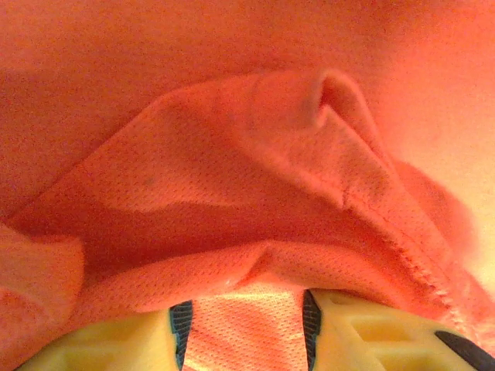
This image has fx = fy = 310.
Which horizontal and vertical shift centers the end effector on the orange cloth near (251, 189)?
Getting the TCP in line with the orange cloth near (251, 189) takes 0.002 metres right and 0.037 metres up.
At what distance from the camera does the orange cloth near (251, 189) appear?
The orange cloth near (251, 189) sits 0.078 metres from the camera.
